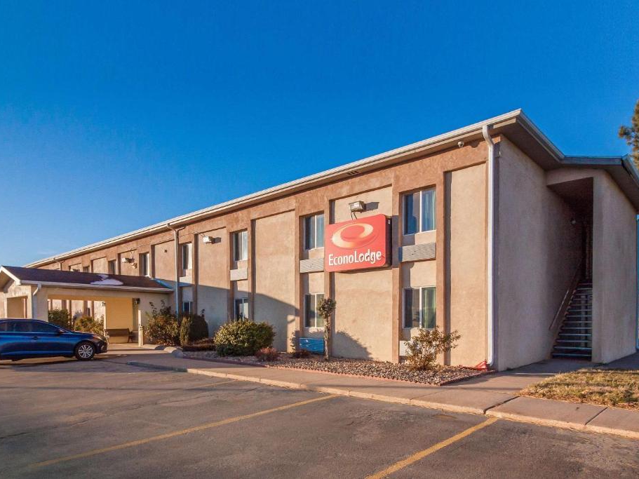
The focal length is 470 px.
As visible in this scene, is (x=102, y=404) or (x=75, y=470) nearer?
(x=75, y=470)

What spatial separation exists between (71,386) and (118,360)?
537 centimetres

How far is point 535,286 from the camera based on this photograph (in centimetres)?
1452

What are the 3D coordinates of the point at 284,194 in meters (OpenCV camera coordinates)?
(-1.38, -1.76, 18.30)

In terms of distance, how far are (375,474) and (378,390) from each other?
452cm

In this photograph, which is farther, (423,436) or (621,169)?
(621,169)

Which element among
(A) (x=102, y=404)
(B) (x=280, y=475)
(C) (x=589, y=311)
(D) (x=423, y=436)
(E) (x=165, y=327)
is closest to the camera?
(B) (x=280, y=475)

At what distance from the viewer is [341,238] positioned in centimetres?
1582

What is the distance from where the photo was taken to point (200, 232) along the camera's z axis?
22.9 m

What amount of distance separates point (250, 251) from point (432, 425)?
1369 cm

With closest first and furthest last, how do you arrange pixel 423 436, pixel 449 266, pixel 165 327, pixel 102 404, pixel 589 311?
pixel 423 436
pixel 102 404
pixel 449 266
pixel 589 311
pixel 165 327

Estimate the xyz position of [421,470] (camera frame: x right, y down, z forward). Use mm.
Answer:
(1143, 2607, 5296)

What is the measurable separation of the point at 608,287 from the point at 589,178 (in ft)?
11.3

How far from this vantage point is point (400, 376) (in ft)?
36.6

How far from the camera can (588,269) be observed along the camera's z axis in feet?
63.7

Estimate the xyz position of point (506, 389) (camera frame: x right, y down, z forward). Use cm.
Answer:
(380, 305, 961)

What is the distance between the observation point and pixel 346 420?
7.60m

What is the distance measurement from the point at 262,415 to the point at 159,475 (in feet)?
9.72

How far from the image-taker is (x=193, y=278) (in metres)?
23.2

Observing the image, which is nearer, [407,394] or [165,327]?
[407,394]

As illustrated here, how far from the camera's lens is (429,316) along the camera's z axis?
540 inches

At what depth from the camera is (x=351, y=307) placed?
15.7m

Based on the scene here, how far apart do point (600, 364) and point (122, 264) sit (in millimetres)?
25622
